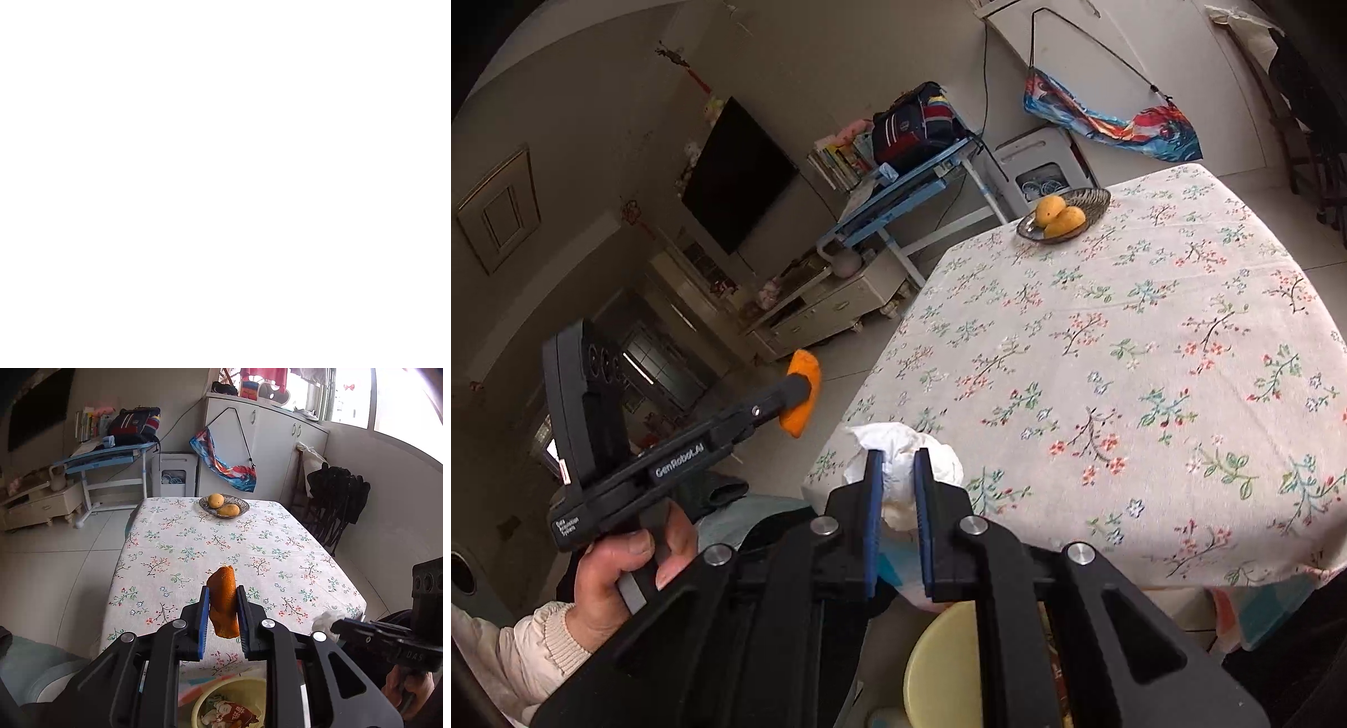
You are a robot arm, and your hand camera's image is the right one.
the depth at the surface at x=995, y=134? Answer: 1.19 meters.
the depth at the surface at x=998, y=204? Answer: 1.30 meters.
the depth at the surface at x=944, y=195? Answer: 1.49 meters.
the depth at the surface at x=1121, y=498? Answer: 0.14 meters.
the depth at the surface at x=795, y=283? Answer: 2.09 meters.
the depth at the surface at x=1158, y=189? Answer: 0.30 meters.
